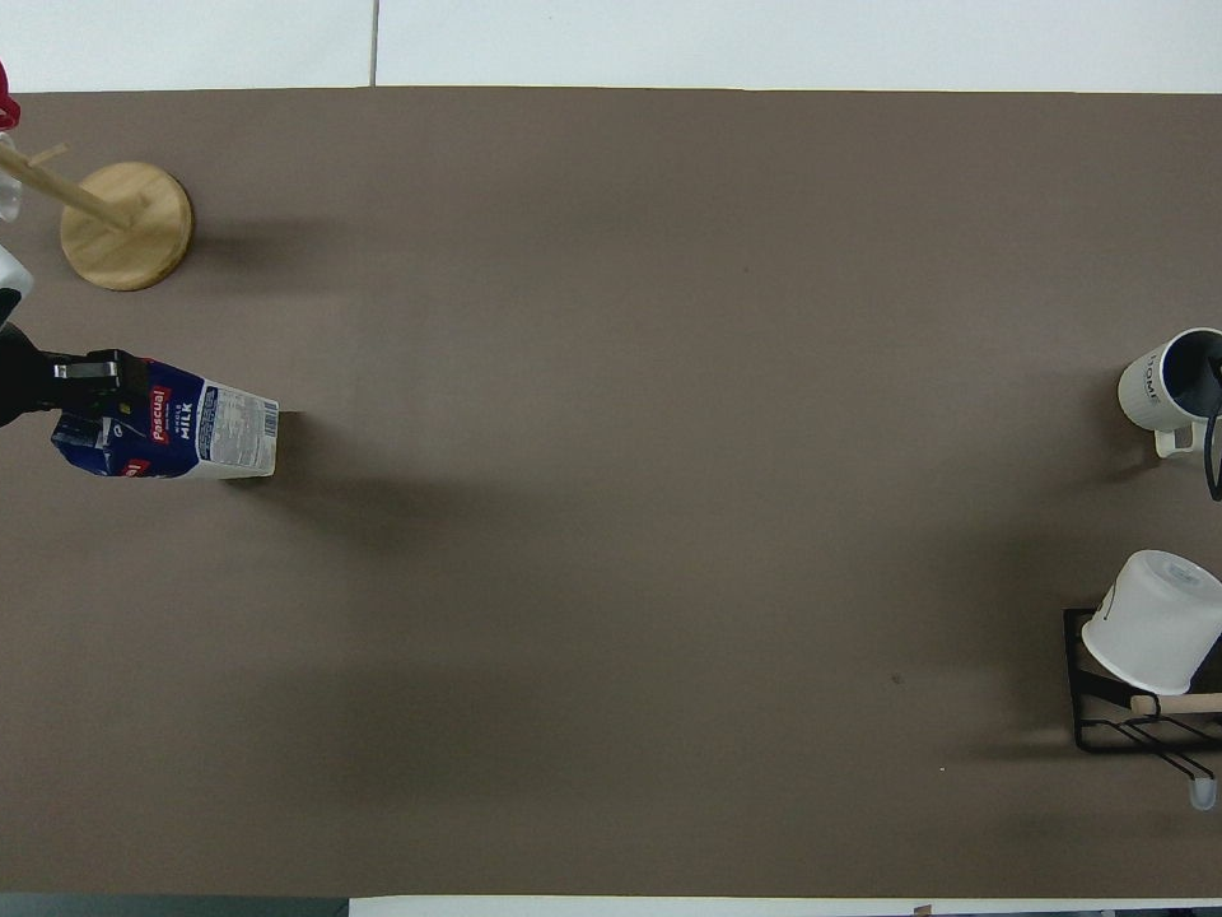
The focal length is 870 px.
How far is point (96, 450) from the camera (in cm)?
64.3
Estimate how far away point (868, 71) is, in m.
0.907
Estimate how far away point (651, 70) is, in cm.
90.4
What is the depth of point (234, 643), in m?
0.836
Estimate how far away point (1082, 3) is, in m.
0.913
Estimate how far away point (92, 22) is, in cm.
92.1
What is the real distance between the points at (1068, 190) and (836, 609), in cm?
48.3
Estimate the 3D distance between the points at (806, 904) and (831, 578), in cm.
30.2
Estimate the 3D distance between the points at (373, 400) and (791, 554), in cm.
43.6
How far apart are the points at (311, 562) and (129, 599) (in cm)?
17.7
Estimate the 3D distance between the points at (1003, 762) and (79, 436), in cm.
82.0
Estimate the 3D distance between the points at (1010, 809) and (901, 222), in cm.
57.8
